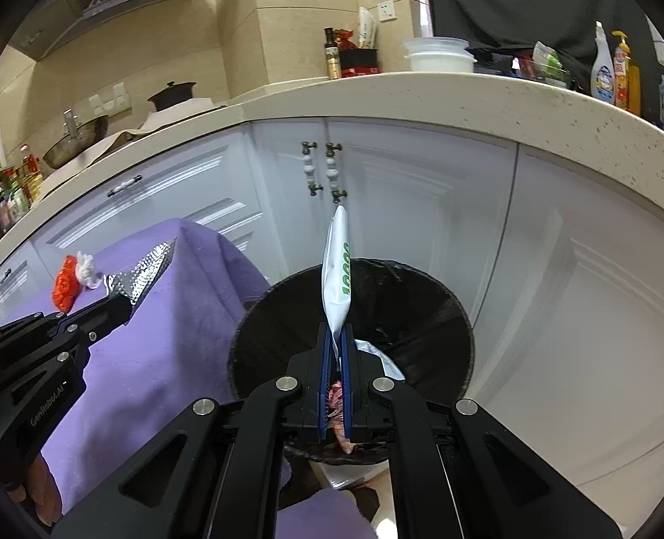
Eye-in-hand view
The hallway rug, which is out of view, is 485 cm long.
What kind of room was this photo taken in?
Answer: It looks like a kitchen with white cabinets and a pale speckled countertop.
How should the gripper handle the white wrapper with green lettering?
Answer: Keep a light but steady pinch on it and let go only when it is over the open container.
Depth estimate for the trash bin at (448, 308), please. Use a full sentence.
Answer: Looking through the camera, the trash bin at (448, 308) is about 29.3 centimetres away.
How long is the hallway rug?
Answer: The hallway rug is 485 cm long.
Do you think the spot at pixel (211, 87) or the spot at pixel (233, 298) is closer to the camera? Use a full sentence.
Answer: Between the spot at pixel (211, 87) and the spot at pixel (233, 298), the one that comes first in depth is the spot at pixel (233, 298).
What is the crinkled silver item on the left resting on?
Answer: It is resting on the surface covered with a purple cloth.
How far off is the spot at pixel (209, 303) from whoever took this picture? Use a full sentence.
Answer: Looking through the camera, the spot at pixel (209, 303) is about 35.1 centimetres away.
